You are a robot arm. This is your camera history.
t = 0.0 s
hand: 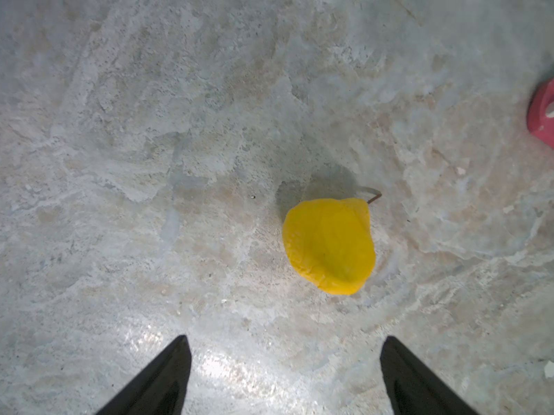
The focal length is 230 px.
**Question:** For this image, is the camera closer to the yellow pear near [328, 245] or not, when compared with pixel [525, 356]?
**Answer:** Yes.

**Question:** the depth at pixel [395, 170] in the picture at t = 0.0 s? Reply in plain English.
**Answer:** Its depth is about 174 mm.

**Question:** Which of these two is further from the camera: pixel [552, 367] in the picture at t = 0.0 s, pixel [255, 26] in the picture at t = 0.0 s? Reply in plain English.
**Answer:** Pixel [552, 367] in the picture at t = 0.0 s, it's more distant.

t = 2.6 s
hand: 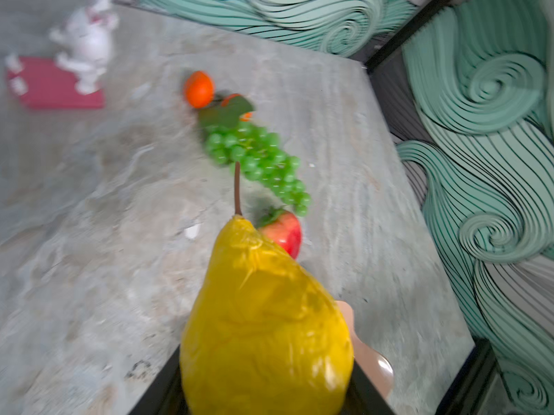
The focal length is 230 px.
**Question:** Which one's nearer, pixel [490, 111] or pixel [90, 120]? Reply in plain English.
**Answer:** Pixel [90, 120] is nearer the lens.

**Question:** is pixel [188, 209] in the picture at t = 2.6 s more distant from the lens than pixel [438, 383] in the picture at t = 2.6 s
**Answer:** No.

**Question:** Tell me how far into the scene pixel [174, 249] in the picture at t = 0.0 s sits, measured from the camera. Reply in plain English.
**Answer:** About 159 mm from the camera.

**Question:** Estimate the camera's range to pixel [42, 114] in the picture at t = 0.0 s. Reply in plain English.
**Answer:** The depth is 149 mm.

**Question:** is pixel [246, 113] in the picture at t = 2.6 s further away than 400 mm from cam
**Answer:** No.

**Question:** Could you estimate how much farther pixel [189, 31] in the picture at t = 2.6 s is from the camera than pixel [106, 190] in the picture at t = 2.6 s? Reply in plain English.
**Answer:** 124 mm farther.

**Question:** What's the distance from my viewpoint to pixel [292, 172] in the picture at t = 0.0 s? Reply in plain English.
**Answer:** I'd say 166 mm.

